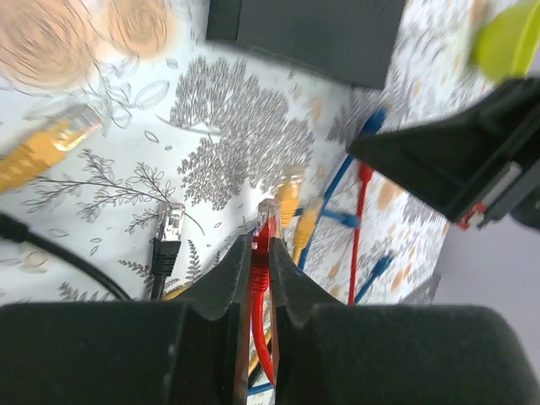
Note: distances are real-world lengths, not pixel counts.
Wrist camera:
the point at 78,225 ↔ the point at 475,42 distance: 536 mm
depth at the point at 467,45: 440 mm
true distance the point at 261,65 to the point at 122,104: 90 mm
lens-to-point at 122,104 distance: 152 mm
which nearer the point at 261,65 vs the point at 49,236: the point at 49,236
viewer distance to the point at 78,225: 155 mm
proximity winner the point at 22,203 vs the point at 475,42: the point at 22,203
